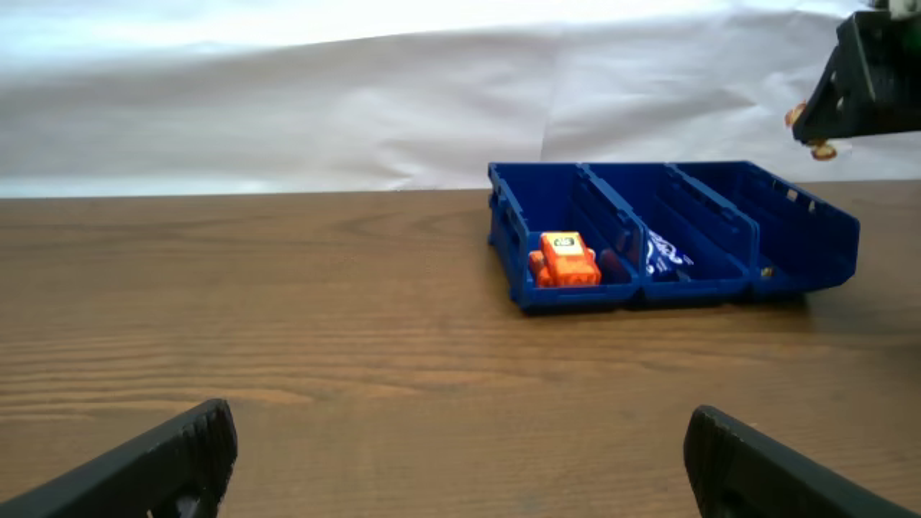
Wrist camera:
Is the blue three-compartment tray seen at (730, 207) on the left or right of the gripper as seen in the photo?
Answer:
Right
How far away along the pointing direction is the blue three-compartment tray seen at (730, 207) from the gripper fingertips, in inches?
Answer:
12.9 in
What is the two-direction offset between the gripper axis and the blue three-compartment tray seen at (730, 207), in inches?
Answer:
8.8 in to the right, 2.6 in down
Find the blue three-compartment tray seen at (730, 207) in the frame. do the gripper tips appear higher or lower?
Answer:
Lower
